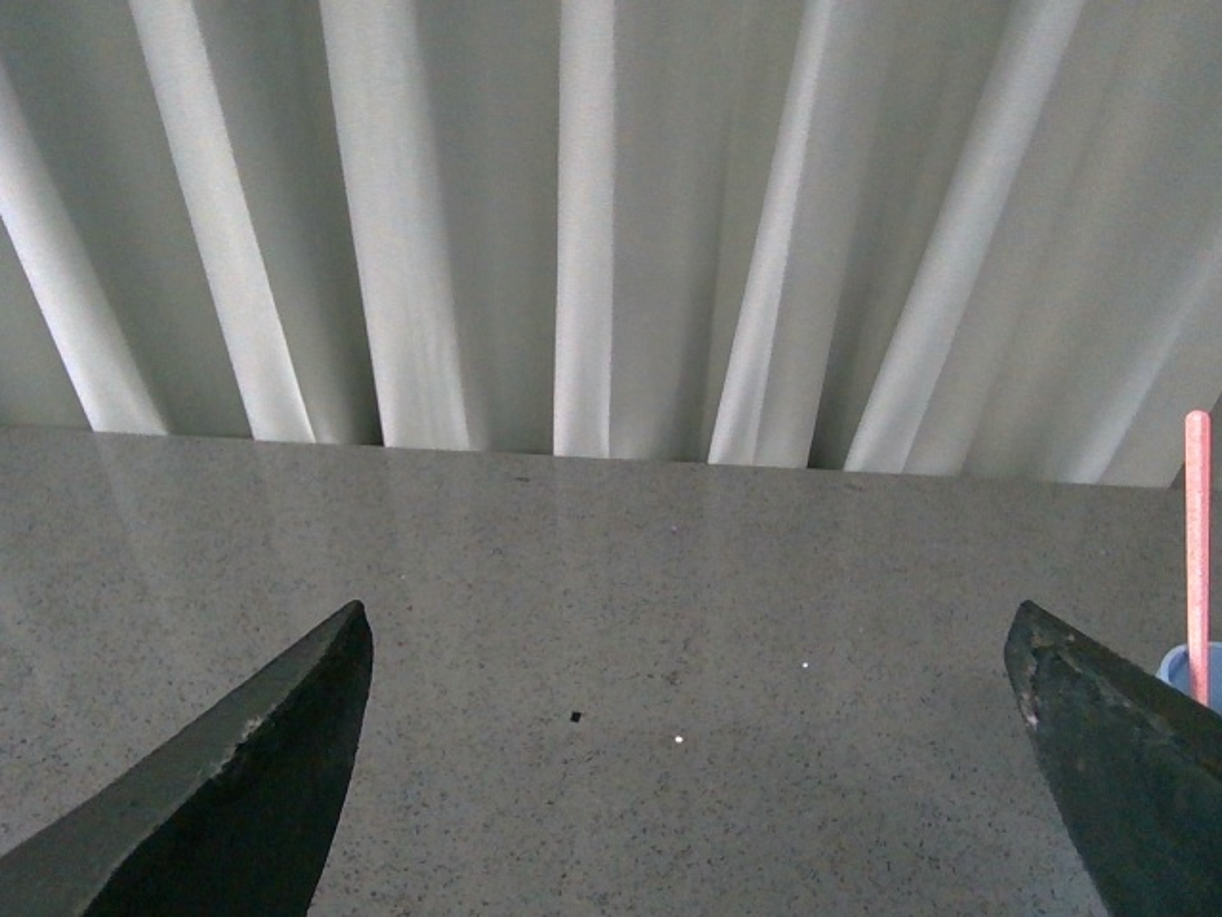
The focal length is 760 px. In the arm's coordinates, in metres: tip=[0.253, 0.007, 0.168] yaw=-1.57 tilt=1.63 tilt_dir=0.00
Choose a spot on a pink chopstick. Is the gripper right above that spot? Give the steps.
Pink chopstick: at (1198, 640)
Where the gripper would land: below the image
Gap right in the image ≈ 0.242 m
Gap up in the image ≈ 0.168 m
Image right, in the arm's axes = (cos(yaw), sin(yaw)) = (cos(-1.57), sin(-1.57)) = (0.001, -1.000)
Image up, in the arm's axes = (-sin(yaw), cos(yaw)) = (1.000, 0.001)
Move = gap right · image right + gap up · image up = 0.242 · (0.001, -1.000) + 0.168 · (1.000, 0.001) = (0.168, -0.242) m
New position = tip + move = (0.253, 0.007) + (0.168, -0.242) = (0.421, -0.235) m
Distance to move = √(0.168² + (-0.242)²) = 0.295 m
Lined up (within 0.02 m)? 0.295 ≥ 0.02, so no
